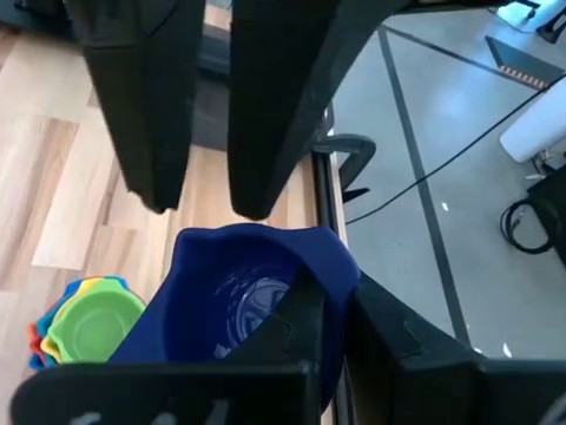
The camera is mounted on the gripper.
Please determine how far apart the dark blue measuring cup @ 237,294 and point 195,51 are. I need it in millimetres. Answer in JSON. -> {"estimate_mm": 70}
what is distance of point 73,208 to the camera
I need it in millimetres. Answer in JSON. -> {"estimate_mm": 393}
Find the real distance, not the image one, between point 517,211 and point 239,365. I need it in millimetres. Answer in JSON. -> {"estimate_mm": 2481}
